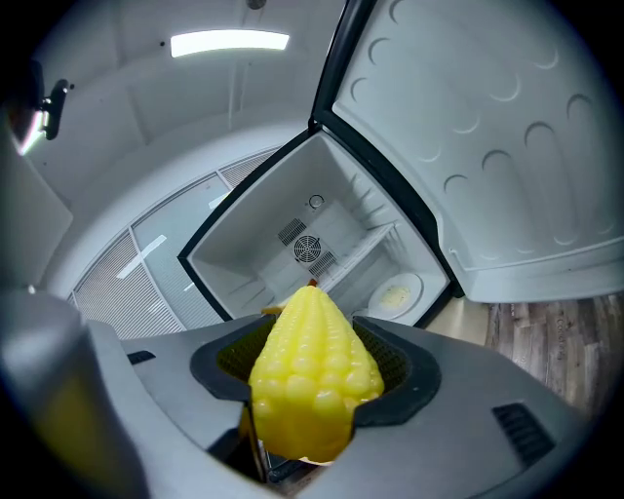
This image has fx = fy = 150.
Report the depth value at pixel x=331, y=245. 17.8 in
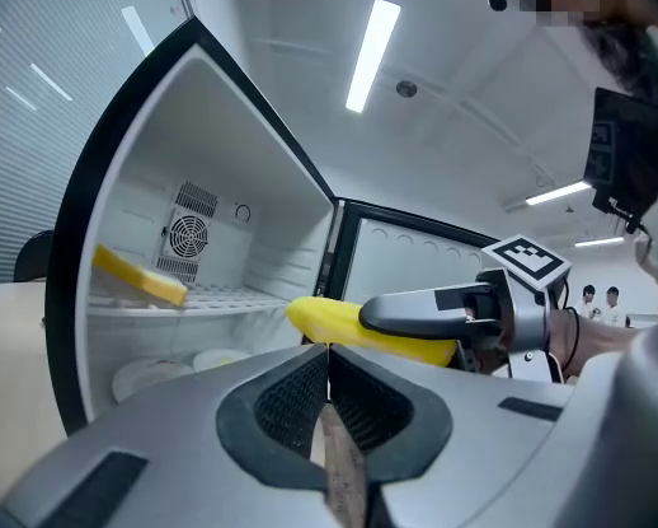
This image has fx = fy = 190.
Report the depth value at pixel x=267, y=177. 12.4 in
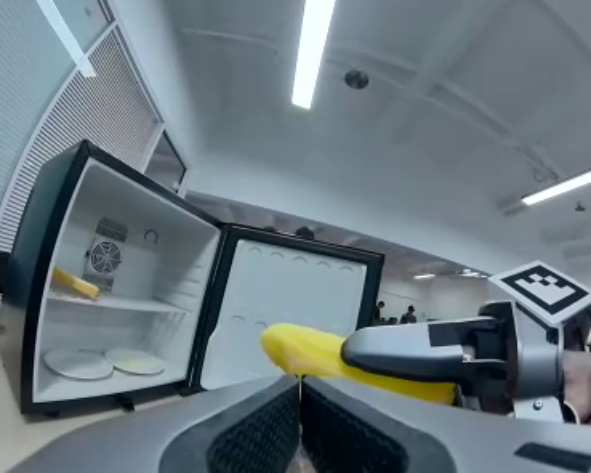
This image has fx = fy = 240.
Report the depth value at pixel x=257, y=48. 93.9 in
